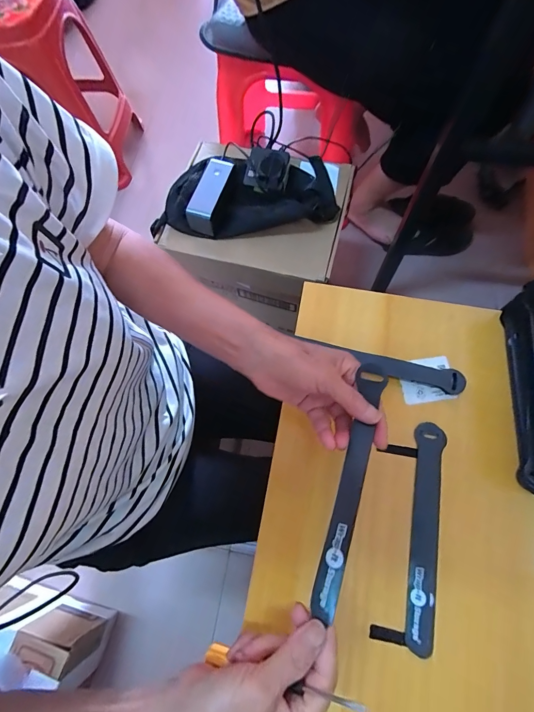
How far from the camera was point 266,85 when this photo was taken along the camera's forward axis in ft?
3.50

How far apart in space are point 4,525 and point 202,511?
303mm

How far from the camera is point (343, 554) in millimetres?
261

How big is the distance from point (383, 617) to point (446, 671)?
0.08 meters

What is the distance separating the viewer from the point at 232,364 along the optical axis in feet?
1.04

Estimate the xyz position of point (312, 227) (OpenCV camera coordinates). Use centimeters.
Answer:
(8.5, -23.9, 63.5)

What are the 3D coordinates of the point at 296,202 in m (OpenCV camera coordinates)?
(0.050, -0.261, 0.582)

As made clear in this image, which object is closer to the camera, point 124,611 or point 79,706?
point 79,706

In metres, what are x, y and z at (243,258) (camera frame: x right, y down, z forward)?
(-0.041, -0.175, 0.618)

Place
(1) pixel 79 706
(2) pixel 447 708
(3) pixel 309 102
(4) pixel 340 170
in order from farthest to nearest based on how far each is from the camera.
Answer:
(3) pixel 309 102 > (4) pixel 340 170 > (2) pixel 447 708 > (1) pixel 79 706

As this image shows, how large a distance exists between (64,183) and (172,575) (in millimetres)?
817

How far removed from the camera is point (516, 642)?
0.32 meters

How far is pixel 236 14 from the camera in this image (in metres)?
0.66

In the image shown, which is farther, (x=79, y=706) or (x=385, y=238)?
(x=385, y=238)

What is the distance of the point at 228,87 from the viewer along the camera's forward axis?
772 millimetres

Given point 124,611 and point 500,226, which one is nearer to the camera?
point 124,611

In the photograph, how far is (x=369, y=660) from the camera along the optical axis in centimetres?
31.0

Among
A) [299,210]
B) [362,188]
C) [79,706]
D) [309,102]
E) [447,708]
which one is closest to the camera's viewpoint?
[79,706]

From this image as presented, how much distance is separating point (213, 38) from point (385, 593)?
37.95 inches

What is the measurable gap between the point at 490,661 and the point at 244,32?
102.5 centimetres

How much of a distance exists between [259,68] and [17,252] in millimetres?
753

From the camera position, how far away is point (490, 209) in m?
1.12

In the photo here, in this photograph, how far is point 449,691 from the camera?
311 mm
